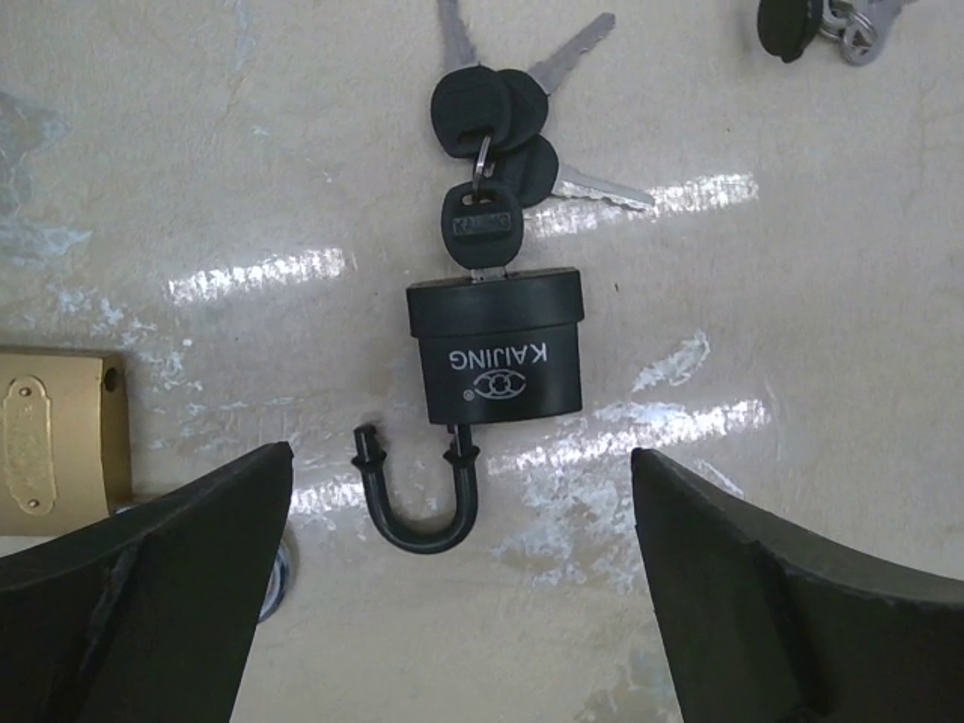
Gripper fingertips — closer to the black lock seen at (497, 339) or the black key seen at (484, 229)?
The black lock

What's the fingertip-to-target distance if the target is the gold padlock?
14.7cm

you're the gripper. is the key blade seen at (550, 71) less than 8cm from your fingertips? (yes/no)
No

